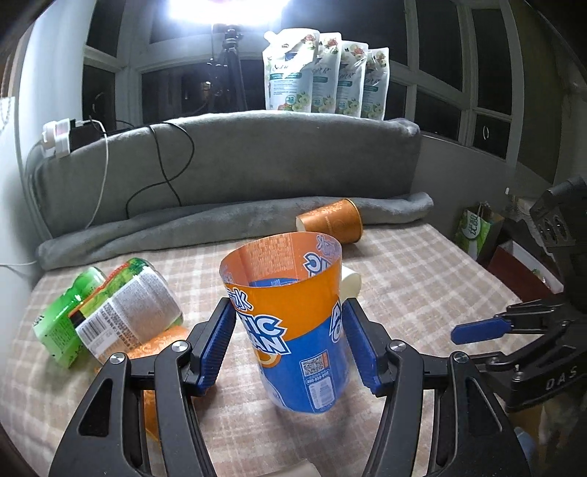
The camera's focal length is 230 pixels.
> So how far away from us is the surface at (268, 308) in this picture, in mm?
94 mm
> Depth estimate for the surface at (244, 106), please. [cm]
37.3 cm
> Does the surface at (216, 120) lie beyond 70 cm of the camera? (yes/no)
No
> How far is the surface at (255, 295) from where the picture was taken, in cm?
9.4 cm
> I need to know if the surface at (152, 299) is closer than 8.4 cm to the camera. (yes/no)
No
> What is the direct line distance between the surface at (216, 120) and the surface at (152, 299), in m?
0.274 m
